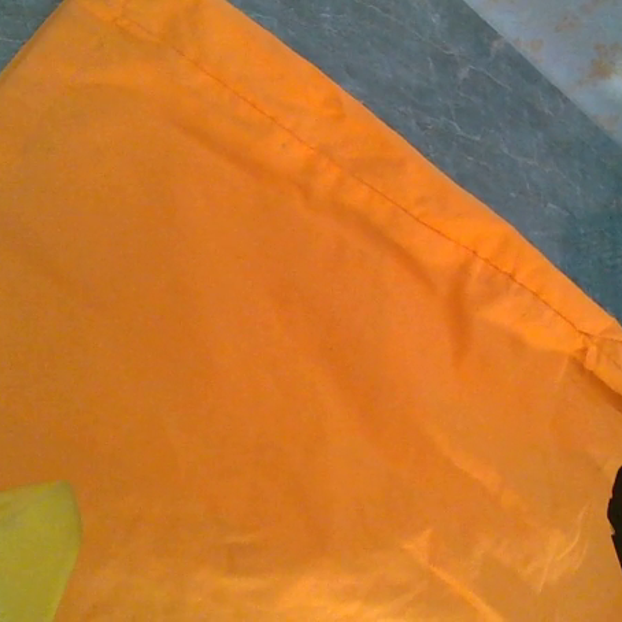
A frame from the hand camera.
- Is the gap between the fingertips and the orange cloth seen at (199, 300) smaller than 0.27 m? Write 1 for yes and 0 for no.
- 1
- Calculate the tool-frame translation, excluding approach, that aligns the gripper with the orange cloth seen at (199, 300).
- left: 0.066 m, down: 0.039 m
